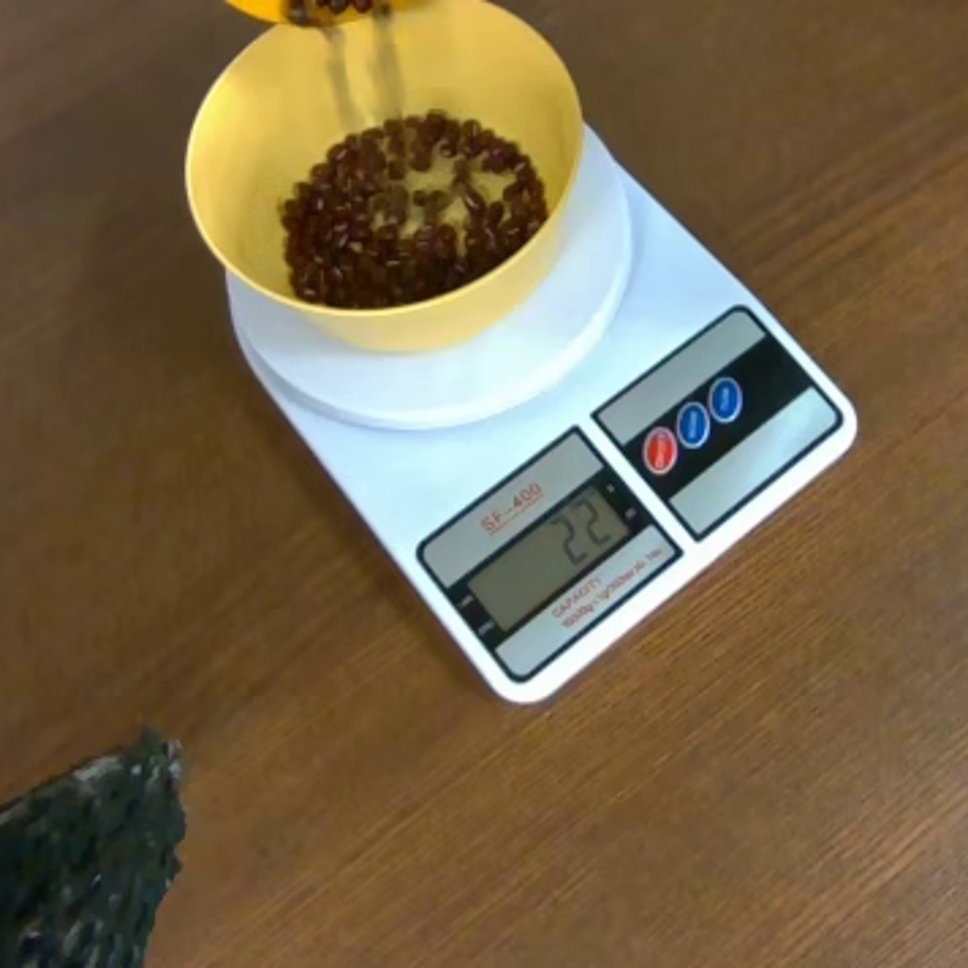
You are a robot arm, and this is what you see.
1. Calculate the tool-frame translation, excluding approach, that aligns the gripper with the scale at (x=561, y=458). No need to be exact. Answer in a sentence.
The alignment correction needed for the scale at (x=561, y=458) in the end effector's frame is 1 inch left and 2 inches down.
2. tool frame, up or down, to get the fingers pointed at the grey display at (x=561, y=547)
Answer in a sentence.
To aim directly at the grey display at (x=561, y=547), the end effector must shift, in its own frame, down.
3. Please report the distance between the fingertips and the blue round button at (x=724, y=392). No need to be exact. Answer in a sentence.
From the fingertips, the distance to the blue round button at (x=724, y=392) comes to 9 inches.
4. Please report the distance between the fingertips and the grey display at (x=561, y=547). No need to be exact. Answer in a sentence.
From the fingertips, the distance to the grey display at (x=561, y=547) comes to 8 inches.
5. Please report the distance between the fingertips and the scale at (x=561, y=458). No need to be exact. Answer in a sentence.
From the fingertips, the distance to the scale comes to 8 inches.
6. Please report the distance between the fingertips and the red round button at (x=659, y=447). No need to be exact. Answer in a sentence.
From the fingertips, the distance to the red round button at (x=659, y=447) comes to 8 inches.
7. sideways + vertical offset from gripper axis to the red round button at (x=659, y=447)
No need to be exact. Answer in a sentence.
To line the gripper up with the red round button at (x=659, y=447) in its own frame, it should move 1 inch to the right and 2 inches down.
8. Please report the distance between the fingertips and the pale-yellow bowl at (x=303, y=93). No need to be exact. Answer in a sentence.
From the fingertips, the distance to the pale-yellow bowl comes to 11 inches.
